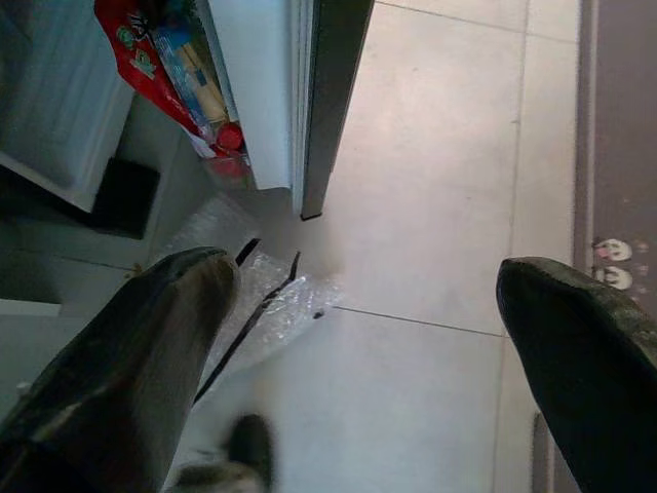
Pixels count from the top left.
depth from camera for the red packet near (144, 62)
[inches] A rough figure will do. Just the number.
15

depth from camera for the surface at (484, 399)
[inches] A rough figure will do. Just the number.
27

Which one is more distant from the lens: the surface at (573, 245) or the surface at (170, 292)?
surface at (573, 245)

Tell me the distance between the camera and the surface at (506, 167). [inches] A rough figure will do. Just the number.
30

Give me the range from the camera to the surface at (315, 282). [inches] A rough figure will do. Just the number.
26

how far away is the surface at (475, 80) from the camera in this shot
[inches] A rough figure will do. Just the number.
32

Tell me the distance from the viewpoint to the surface at (539, 392). [inches] A rough figure will do. Just the number.
3

Can you estimate how far the red packet near (144, 62) is from the surface at (506, 167)? [inches] A rough figure will do. Just the number.
25

